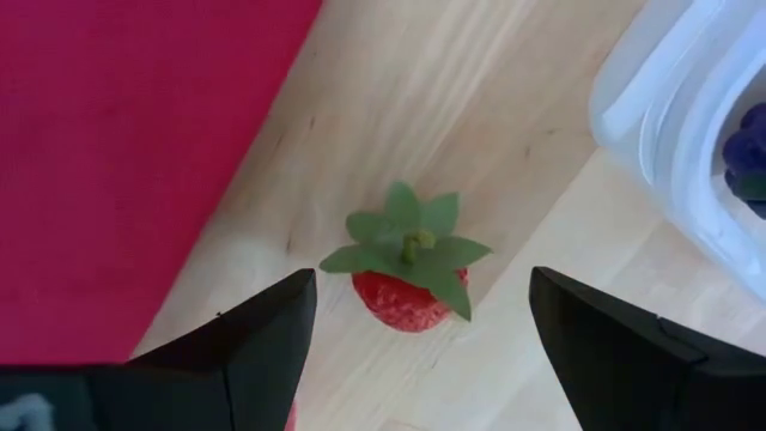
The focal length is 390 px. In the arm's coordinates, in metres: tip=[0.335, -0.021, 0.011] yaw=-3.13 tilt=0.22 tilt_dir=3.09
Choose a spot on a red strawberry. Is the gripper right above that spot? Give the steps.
Red strawberry: at (402, 304)
Spot straight below the gripper: (421, 283)
Offset right in the picture ≈ -0.007 m
Offset up in the picture ≈ -0.001 m
Picture right, in the arm's axes = (cos(yaw), sin(yaw)) = (cos(-3.13), sin(-3.13)) = (-1.000, -0.012)
Picture up, in the arm's axes = (-sin(yaw), cos(yaw)) = (0.012, -1.000)
Move = offset right * picture right + offset up * picture up = -0.007 * (-1.000, -0.012) + (-0.001) * (0.012, -1.000) = (0.007, 0.001) m
New position = tip + move = (0.335, -0.021) + (0.007, 0.001) = (0.342, -0.020) m
Length of the move = sqrt(0.007^2 + 0.001^2) = 0.007 m
Lined up (within 0.02 m)? 0.007 < 0.02, so yes
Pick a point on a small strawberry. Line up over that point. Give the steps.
Small strawberry: at (405, 262)
Spot straight below the gripper: (421, 283)
Offset right in the picture ≈ -0.006 m
Offset up in the picture ≈ 0.009 m
Picture right, in the arm's axes = (cos(yaw), sin(yaw)) = (cos(-3.13), sin(-3.13)) = (-1.000, -0.012)
Picture up, in the arm's axes = (-sin(yaw), cos(yaw)) = (0.012, -1.000)
Move = offset right * picture right + offset up * picture up = -0.006 * (-1.000, -0.012) + 0.009 * (0.012, -1.000) = (0.006, -0.009) m
New position = tip + move = (0.335, -0.021) + (0.006, -0.009) = (0.341, -0.030) m
Length of the move = sqrt(0.006^2 + (-0.009)^2) = 0.011 m
Lined up already (within 0.02 m)? 0.011 < 0.02, so yes
